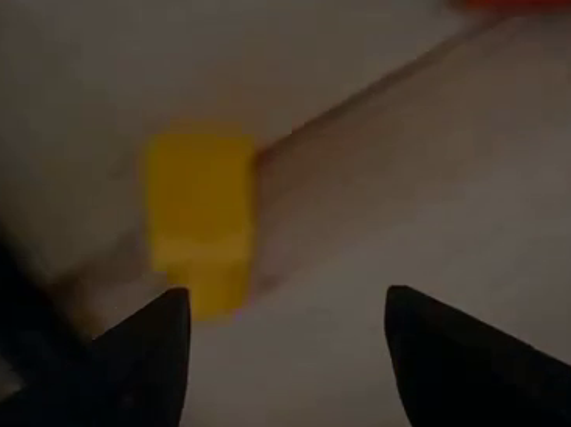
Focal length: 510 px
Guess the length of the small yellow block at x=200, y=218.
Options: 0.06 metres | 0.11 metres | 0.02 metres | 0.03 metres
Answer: 0.06 metres
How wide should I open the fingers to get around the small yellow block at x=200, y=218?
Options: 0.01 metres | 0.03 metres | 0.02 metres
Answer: 0.03 metres
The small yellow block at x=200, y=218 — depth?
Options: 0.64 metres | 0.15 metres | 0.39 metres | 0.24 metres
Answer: 0.15 metres
